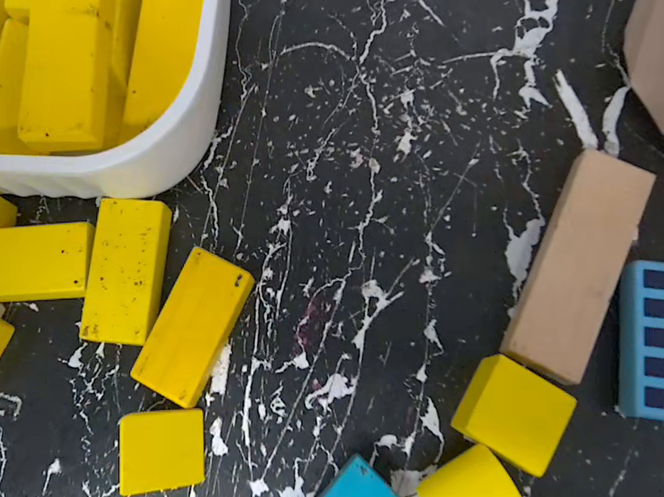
Input: Of the two upright gridlines in a rule-of-thirds overlay, which one, left or right, is more distant from the yellow bar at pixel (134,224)?
Output: right
Input: Suppose you trimmed away the right half of the picture. Would most of the yellow bar remain?
Output: yes
